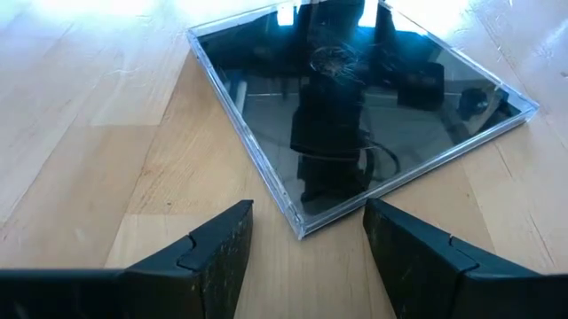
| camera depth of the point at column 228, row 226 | 8 centimeters |
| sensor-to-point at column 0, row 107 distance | 13 centimeters |
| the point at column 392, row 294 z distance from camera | 8 centimeters |
